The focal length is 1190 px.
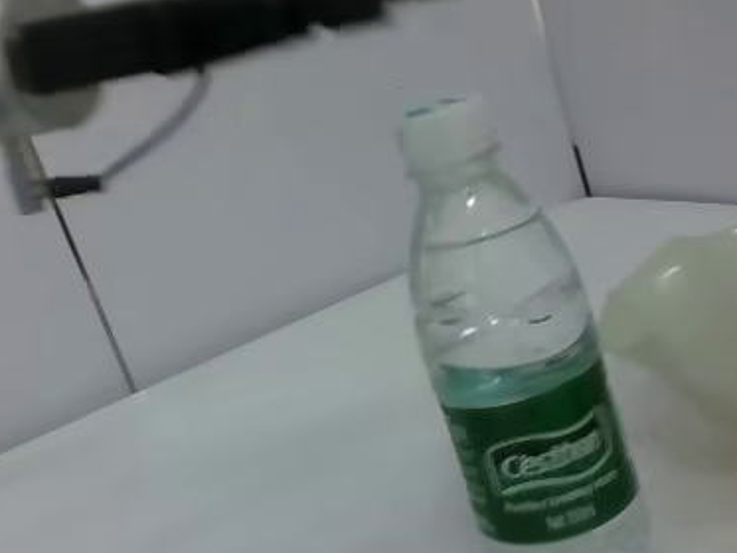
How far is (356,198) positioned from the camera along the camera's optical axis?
0.92 meters

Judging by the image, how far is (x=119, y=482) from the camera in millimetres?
696

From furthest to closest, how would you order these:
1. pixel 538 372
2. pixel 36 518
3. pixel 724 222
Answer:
pixel 724 222 > pixel 36 518 > pixel 538 372

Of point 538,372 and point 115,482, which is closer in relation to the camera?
point 538,372

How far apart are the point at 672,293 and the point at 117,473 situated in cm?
34.9

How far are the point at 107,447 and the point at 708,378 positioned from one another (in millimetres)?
432

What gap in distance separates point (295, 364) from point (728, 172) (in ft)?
1.05

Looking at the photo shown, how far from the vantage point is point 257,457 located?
661mm

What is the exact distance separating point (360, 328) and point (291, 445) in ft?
0.62

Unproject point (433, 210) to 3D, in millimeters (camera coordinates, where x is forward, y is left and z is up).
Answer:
(403, -22, 22)

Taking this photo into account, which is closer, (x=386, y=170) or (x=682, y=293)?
(x=682, y=293)

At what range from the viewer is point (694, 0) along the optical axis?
78.5 cm

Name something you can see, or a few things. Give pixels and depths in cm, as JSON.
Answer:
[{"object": "bottle", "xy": [530, 401], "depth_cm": 39.0}, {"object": "fruit plate", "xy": [704, 332], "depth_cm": 54.9}]

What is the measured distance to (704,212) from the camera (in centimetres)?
83.2

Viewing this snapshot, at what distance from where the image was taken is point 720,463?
0.48 meters

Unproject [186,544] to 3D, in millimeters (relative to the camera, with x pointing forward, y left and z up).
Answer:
(578, 89, -131)

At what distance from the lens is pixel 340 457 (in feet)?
2.04

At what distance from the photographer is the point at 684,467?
486mm
